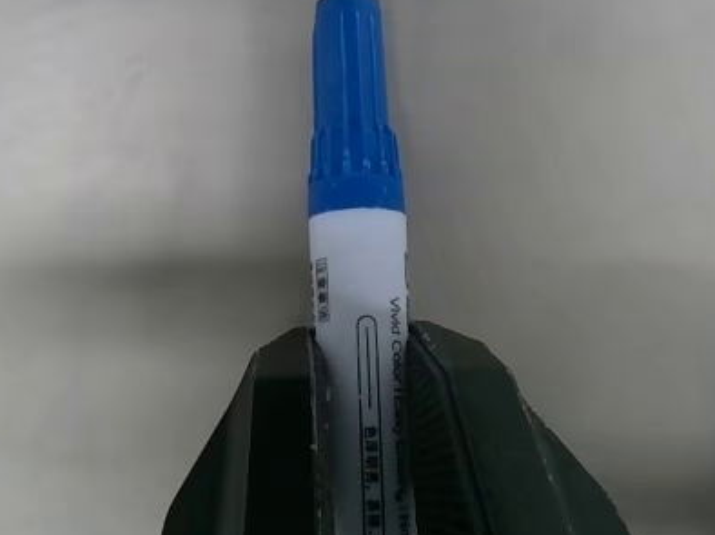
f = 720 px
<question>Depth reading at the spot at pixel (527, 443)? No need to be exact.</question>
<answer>7cm</answer>
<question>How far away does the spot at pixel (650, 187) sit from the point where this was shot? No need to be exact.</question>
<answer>11cm</answer>
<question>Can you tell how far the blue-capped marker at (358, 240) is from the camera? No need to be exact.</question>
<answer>9cm</answer>
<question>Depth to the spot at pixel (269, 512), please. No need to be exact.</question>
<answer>6cm</answer>
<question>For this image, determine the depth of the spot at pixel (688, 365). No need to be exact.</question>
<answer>10cm</answer>
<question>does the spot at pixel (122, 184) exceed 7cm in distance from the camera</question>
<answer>Yes</answer>
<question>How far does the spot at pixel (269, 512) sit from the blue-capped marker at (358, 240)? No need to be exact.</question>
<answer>4cm</answer>
